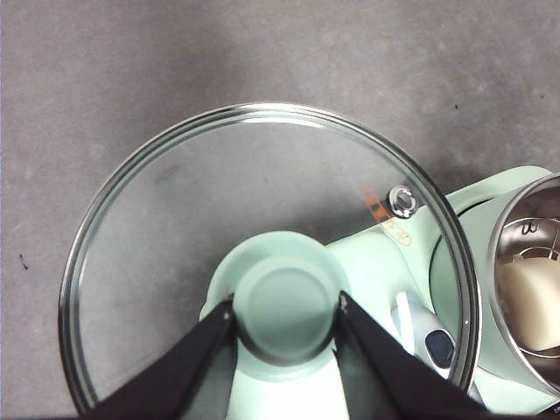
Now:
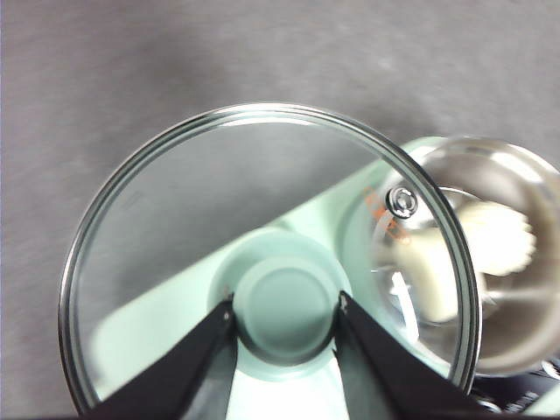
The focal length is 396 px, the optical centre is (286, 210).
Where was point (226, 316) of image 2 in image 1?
on the gripper
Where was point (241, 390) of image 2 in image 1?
hidden
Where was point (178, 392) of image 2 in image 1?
on the gripper
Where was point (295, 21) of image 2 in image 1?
[397, 35]
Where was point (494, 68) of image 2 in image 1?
out of view
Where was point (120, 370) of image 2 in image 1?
hidden
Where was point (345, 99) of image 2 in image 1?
[437, 117]
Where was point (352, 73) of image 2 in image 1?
[447, 92]
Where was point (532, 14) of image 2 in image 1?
out of view
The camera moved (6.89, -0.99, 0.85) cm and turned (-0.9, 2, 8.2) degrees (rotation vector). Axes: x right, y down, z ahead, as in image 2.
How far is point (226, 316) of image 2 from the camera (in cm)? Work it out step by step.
In image 1: it moves with the camera, so can't triangulate
Depth by eye ≈ 10.4 cm
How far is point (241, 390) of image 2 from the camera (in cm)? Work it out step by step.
In image 1: hidden, so can't triangulate
Depth by eye ≈ 16.3 cm
